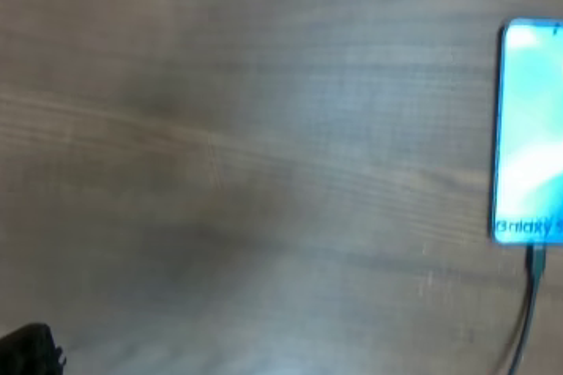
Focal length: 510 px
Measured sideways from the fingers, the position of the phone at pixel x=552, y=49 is 17.0cm right.
